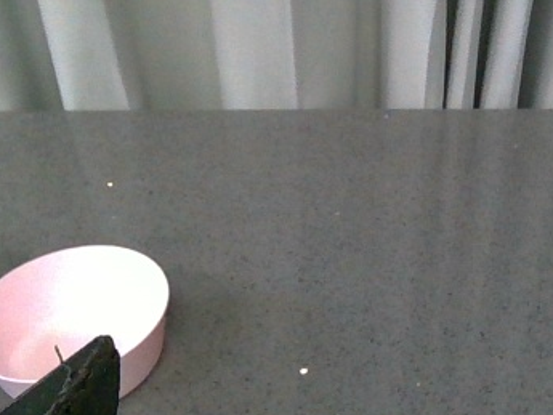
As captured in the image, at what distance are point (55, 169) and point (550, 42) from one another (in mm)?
518

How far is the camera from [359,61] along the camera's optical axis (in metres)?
0.707

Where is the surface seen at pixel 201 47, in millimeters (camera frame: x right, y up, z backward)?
(-82, 178, -717)

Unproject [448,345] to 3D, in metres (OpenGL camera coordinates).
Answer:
(0.110, -0.089, -0.402)

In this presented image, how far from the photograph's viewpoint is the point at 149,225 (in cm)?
54.1

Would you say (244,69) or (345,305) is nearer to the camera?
(345,305)

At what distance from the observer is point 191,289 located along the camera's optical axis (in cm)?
46.5

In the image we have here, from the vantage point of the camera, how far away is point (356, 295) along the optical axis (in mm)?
449

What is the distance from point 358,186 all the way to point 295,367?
22.6 centimetres

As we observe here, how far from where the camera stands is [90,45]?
70.3 cm

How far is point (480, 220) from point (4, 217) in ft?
1.325

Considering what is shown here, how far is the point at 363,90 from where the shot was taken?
2.385 ft

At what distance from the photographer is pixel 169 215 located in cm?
55.2

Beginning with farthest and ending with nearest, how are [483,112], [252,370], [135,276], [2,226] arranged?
[483,112], [2,226], [135,276], [252,370]

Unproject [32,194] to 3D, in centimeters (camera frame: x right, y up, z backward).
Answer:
(-21.9, 1.1, -59.6)

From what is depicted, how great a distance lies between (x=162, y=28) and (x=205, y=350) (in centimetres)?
42.4

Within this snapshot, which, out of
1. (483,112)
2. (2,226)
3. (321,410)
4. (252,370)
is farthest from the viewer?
(483,112)

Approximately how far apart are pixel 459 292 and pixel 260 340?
0.145m

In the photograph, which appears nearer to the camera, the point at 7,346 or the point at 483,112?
the point at 7,346

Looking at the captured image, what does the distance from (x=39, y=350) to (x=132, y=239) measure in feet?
0.428

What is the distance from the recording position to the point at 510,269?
1.519ft

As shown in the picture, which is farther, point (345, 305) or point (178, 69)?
point (178, 69)

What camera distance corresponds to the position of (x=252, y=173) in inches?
23.89
